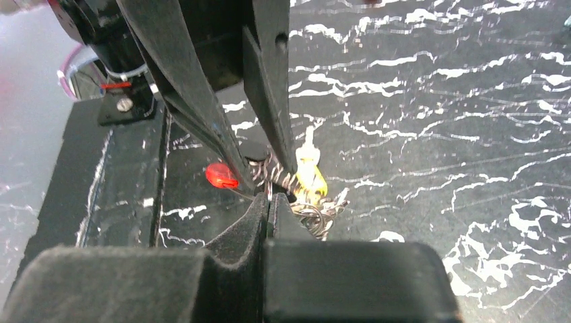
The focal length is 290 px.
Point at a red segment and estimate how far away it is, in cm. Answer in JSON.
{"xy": [221, 177], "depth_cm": 18.0}
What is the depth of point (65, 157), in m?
0.33
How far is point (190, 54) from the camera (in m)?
0.13
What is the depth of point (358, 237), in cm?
25.1
